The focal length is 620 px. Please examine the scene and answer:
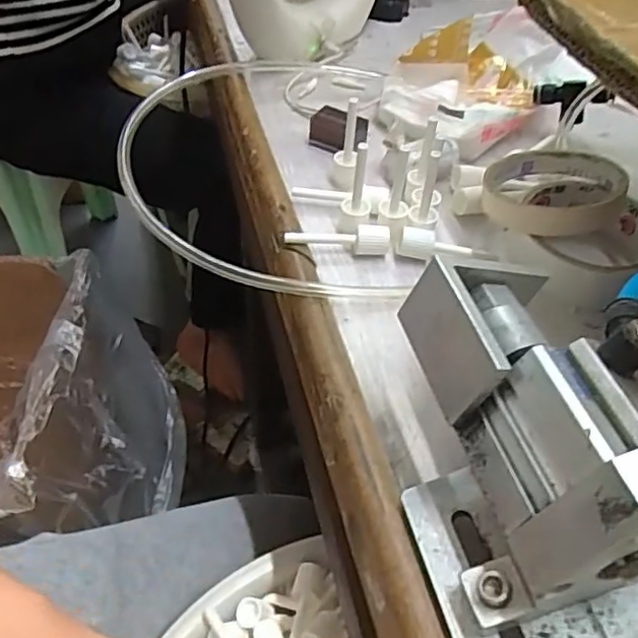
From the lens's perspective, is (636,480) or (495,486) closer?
(636,480)

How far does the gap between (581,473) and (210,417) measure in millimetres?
926

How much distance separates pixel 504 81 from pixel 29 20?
2.045 ft

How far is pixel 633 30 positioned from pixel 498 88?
0.697 ft

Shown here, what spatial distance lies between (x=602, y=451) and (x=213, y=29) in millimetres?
521

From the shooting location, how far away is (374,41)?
1.958 feet

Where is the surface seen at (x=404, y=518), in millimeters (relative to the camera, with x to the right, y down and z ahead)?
(37, 85, 268)

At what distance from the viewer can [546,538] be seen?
0.664ft

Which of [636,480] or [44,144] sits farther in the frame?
[44,144]

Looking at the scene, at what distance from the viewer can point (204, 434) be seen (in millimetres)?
1054

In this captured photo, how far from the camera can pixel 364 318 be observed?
14.18 inches

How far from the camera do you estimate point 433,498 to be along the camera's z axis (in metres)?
0.264

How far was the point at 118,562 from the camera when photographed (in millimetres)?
412

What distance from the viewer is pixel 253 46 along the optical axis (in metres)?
0.567

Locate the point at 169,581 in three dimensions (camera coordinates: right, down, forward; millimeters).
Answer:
(-100, 174, 414)

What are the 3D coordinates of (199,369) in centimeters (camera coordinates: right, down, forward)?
(-20.9, 8.8, 108.6)

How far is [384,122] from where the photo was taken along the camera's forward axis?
0.493 metres

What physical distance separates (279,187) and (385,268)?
0.092 metres

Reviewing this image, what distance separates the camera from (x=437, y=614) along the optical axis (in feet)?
0.801

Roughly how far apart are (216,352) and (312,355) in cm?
75.4

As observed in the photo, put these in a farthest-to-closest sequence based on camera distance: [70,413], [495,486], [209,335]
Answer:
[209,335]
[70,413]
[495,486]

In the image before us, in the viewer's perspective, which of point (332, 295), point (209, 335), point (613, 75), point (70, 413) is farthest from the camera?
point (209, 335)

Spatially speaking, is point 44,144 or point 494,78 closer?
point 494,78
